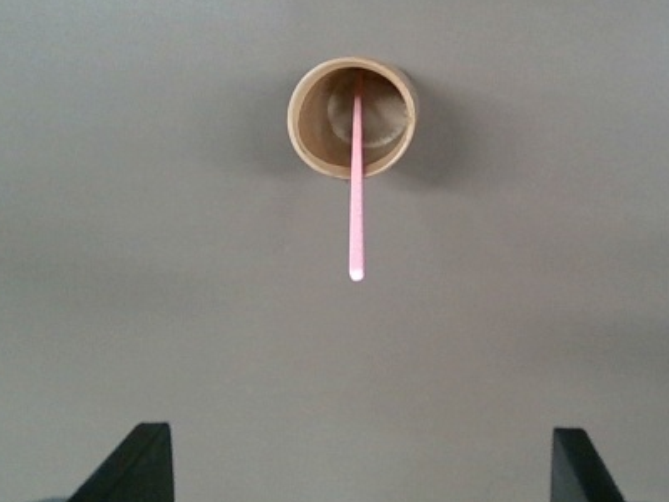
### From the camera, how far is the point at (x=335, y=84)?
52 cm.

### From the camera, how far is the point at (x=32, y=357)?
65 cm.

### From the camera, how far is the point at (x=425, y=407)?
60 cm.

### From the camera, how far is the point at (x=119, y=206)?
60 cm.

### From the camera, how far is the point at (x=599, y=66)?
49 cm.

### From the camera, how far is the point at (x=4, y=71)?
58 cm.

